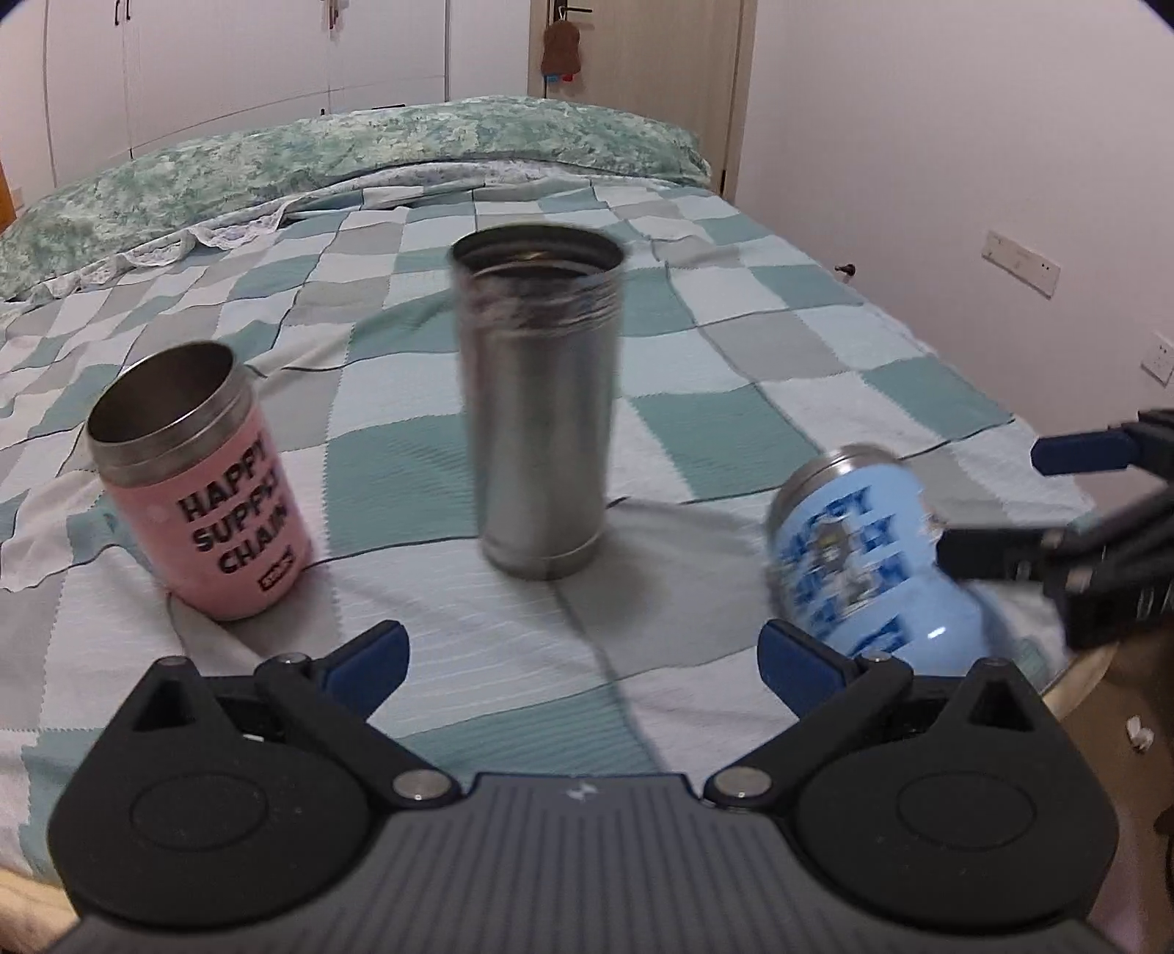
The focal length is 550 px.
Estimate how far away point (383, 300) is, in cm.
48.8
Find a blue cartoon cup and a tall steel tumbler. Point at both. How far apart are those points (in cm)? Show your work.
Blue cartoon cup: at (859, 558), depth ≈ 18.0 cm
Tall steel tumbler: at (540, 412), depth ≈ 19.2 cm
Difference across the image ≈ 12.6 cm
Depth difference = 19.2 − 18.0 = 1.2 cm
Total distance = √(difference across the image² + depth difference²) = √(12.6² + 1.2²) = 12.7 cm
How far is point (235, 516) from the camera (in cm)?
18.8
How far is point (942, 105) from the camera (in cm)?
103.4
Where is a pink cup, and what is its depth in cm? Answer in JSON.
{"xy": [202, 485], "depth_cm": 16.9}
